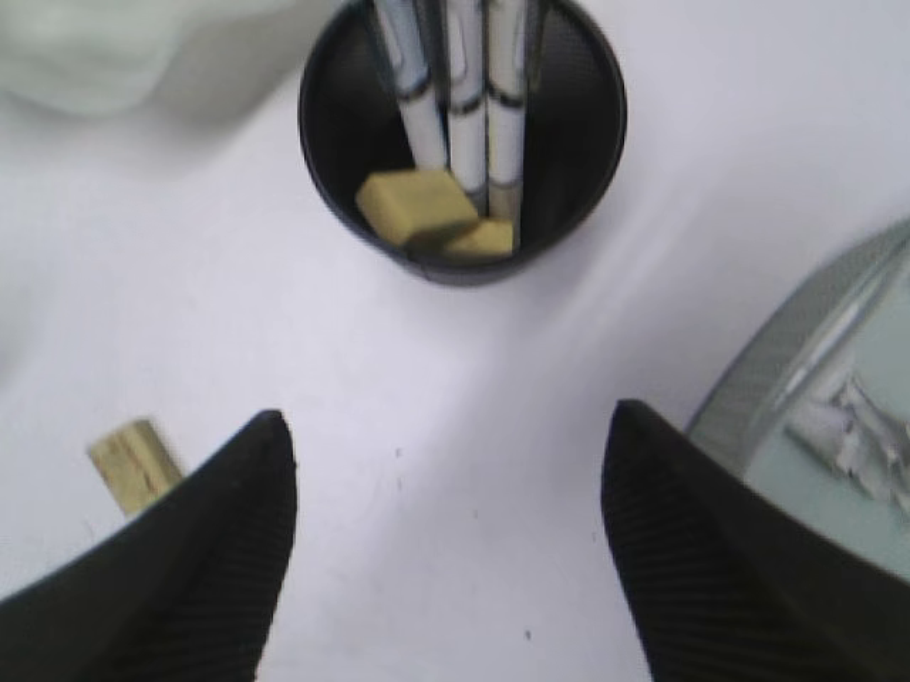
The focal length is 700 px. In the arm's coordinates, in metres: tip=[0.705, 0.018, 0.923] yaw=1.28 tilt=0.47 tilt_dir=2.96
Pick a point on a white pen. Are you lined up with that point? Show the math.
White pen: at (415, 91)
Spot straight below the gripper: (465, 395)
Error right in the picture ~ -0.012 m
Error up in the picture ~ 0.088 m
Picture right, in the arm's axes = (cos(yaw), sin(yaw)) = (cos(1.28), sin(1.28)) = (0.287, 0.958)
Picture up, in the arm's axes = (-sin(yaw), cos(yaw)) = (-0.958, 0.287)
Move = error right * picture right + error up * picture up = -0.012 * (0.287, 0.958) + 0.088 * (-0.958, 0.287) = (-0.088, 0.014) m
Target = tip + move = (0.705, 0.018) + (-0.088, 0.014) = (0.617, 0.032) m
Distance to move = sqrt((-0.088)**2 + 0.014**2) = 0.089 m
Lined up (within 0.02 m)? 0.089 >= 0.02, so no
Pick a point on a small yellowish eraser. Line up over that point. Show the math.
Small yellowish eraser: at (134, 462)
Spot straight below the gripper: (465, 395)
Error right in the picture ~ -0.121 m
Error up in the picture ~ -0.023 m
Picture right, in the arm's axes = (cos(yaw), sin(yaw)) = (cos(1.28), sin(1.28)) = (0.287, 0.958)
Picture up, in the arm's axes = (-sin(yaw), cos(yaw)) = (-0.958, 0.287)
Move = error right * picture right + error up * picture up = -0.121 * (0.287, 0.958) + (-0.023) * (-0.958, 0.287) = (-0.013, -0.123) m
Target = tip + move = (0.705, 0.018) + (-0.013, -0.123) = (0.692, -0.105) m
Distance to move = sqrt((-0.013)**2 + (-0.123)**2) = 0.124 m
Lined up before moving (within 0.02 m)? 0.124 >= 0.02, so no
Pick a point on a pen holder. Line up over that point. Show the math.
Pen holder: at (351, 131)
Spot straight below the gripper: (465, 395)
Error right in the picture ~ -0.030 m
Error up in the picture ~ 0.080 m
Picture right, in the arm's axes = (cos(yaw), sin(yaw)) = (cos(1.28), sin(1.28)) = (0.287, 0.958)
Picture up, in the arm's axes = (-sin(yaw), cos(yaw)) = (-0.958, 0.287)
Move = error right * picture right + error up * picture up = -0.030 * (0.287, 0.958) + 0.080 * (-0.958, 0.287) = (-0.085, -0.006) m
Target = tip + move = (0.705, 0.018) + (-0.085, -0.006) = (0.620, 0.012) m
Distance to move = sqrt((-0.085)**2 + (-0.006)**2) = 0.085 m
Lined up before moving (within 0.02 m)? 0.085 >= 0.02, so no
